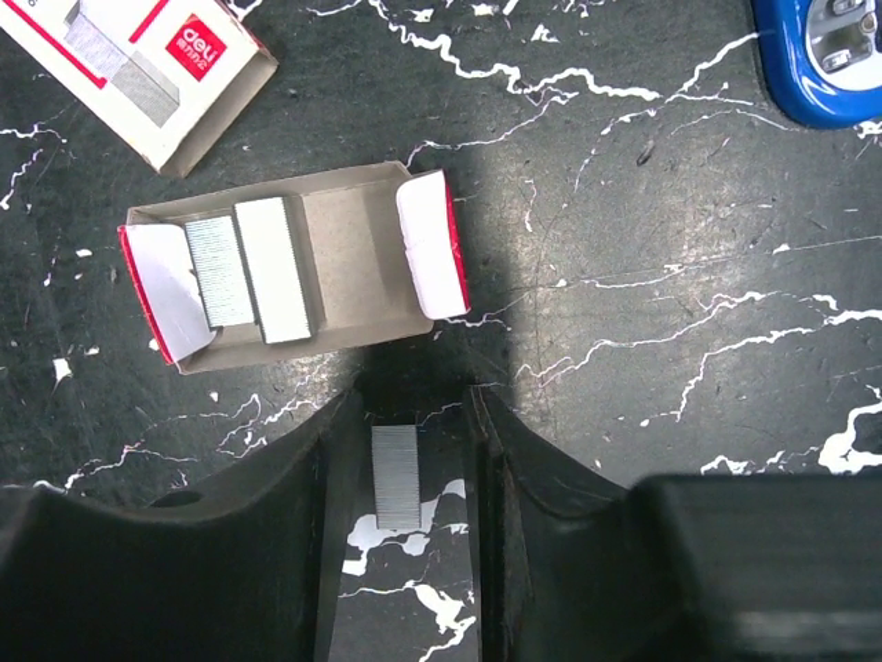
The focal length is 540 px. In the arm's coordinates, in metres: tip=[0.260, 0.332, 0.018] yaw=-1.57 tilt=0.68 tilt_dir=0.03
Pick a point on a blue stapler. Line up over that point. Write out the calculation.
Blue stapler: pixel (819, 44)
Going straight down, the gripper lands at: (413, 393)
Offset right in the picture ≈ 0.096 m
Offset up in the picture ≈ 0.089 m
Picture right, in the arm's axes = (cos(yaw), sin(yaw)) = (cos(-1.57), sin(-1.57)) = (0.001, -1.000)
Picture up, in the arm's axes = (-sin(yaw), cos(yaw)) = (1.000, 0.001)
Move = offset right × picture right + offset up × picture up = 0.096 × (0.001, -1.000) + 0.089 × (1.000, 0.001) = (0.089, -0.096) m
Target = tip + move = (0.260, 0.332) + (0.089, -0.096) = (0.349, 0.236) m
Length of the move = √(0.089² + (-0.096)²) = 0.131 m
Lined up to begin with (within 0.02 m)? 0.131 ≥ 0.02, so no
